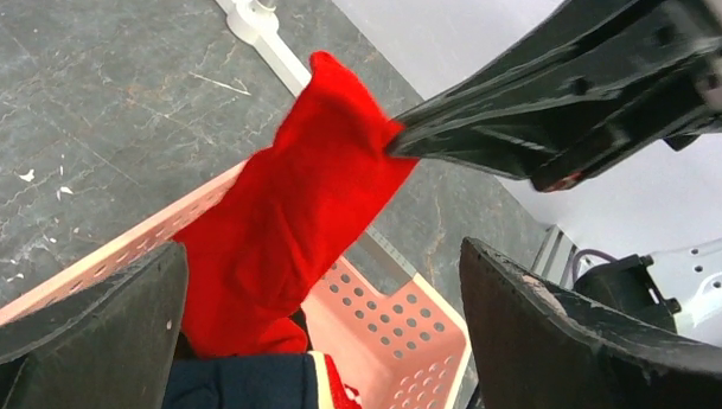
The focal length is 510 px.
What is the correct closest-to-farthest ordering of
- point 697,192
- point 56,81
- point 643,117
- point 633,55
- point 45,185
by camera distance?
point 633,55 < point 643,117 < point 45,185 < point 56,81 < point 697,192

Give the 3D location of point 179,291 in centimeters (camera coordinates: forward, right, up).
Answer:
(13.6, -4.9, -2.3)

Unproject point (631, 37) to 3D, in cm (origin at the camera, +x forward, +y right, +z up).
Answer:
(20.1, 10.4, 6.4)

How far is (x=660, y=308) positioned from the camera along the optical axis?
472mm

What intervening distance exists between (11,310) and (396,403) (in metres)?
0.267

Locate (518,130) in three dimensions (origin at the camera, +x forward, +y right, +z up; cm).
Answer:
(23.8, 7.1, 3.4)

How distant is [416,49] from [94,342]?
81.3 centimetres

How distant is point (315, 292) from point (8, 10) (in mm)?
348

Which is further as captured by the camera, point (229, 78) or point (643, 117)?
point (229, 78)

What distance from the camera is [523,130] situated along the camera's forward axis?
0.784 ft

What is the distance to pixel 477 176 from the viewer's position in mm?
770

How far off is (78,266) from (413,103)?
62.0 cm

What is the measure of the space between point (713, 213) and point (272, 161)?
0.726 metres

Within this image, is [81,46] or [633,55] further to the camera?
[81,46]

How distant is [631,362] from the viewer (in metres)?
0.068

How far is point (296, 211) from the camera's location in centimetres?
23.6

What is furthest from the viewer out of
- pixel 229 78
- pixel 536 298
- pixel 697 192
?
pixel 697 192

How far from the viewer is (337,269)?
409mm

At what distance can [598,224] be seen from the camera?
80.9 cm

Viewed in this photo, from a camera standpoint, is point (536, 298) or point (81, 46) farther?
point (81, 46)

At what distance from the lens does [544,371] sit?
9.2 centimetres

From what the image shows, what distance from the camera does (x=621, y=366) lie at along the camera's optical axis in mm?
70

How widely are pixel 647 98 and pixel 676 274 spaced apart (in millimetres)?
329
